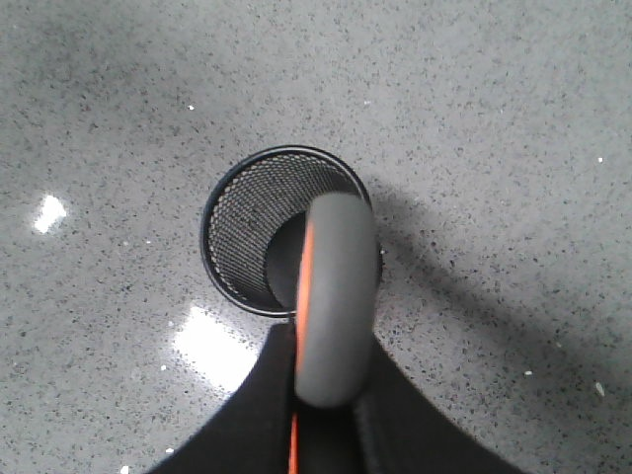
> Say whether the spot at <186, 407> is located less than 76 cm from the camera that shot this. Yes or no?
Yes
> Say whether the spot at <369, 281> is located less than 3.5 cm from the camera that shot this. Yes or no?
No
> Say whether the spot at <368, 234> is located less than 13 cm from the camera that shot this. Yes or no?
Yes
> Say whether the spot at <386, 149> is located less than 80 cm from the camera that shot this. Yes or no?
Yes
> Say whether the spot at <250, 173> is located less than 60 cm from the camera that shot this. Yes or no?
Yes
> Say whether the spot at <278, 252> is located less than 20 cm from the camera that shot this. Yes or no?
No
